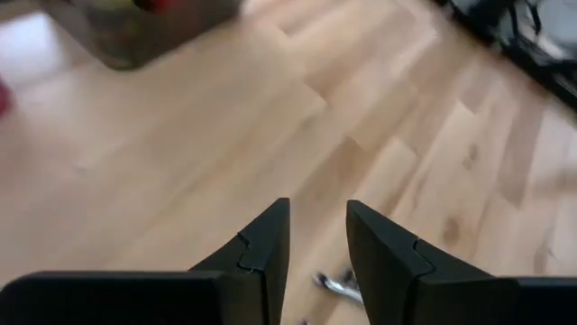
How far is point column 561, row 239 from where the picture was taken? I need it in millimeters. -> The camera is 363 mm from point column 561, row 239.
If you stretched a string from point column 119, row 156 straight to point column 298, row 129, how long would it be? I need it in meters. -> Just about 0.169 m.
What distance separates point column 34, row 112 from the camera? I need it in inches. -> That's 9.2 in.
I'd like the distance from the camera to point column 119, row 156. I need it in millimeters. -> I'd estimate 239 mm.
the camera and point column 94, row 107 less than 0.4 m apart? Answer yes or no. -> Yes
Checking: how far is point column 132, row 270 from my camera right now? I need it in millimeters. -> 207 mm.
